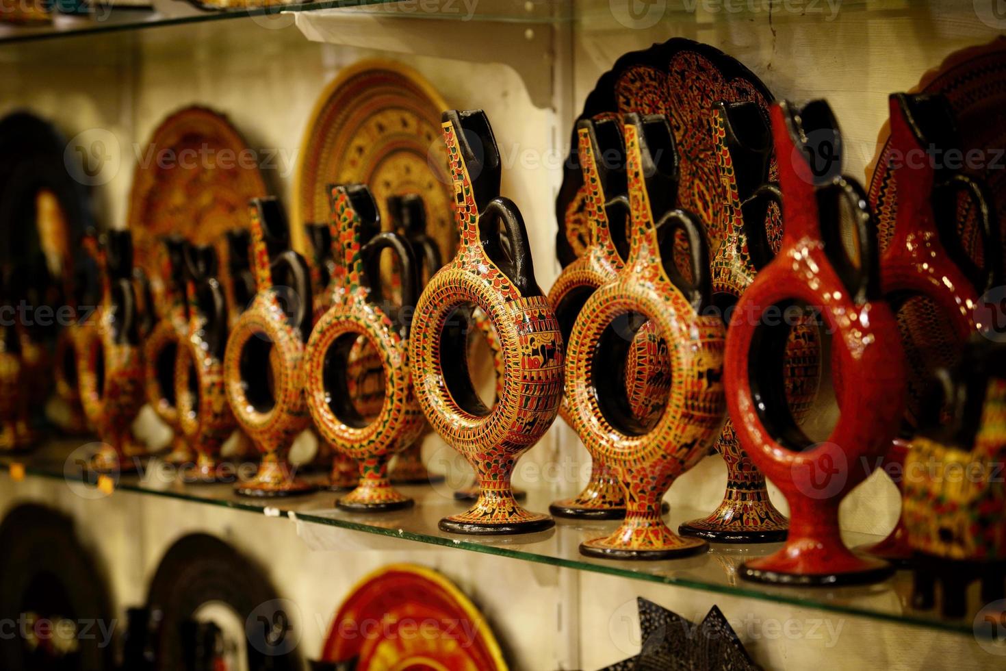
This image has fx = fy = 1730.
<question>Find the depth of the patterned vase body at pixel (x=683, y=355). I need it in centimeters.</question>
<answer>Depth: 112.5 cm.</answer>
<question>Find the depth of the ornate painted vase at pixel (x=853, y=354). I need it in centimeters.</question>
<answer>Depth: 104.6 cm.</answer>
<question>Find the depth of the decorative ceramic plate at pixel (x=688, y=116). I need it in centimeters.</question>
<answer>Depth: 131.8 cm.</answer>
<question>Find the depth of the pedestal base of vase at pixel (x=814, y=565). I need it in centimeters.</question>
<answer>Depth: 107.9 cm.</answer>
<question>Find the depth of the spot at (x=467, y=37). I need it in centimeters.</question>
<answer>Depth: 149.4 cm.</answer>
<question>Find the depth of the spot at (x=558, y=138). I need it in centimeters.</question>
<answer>Depth: 145.4 cm.</answer>
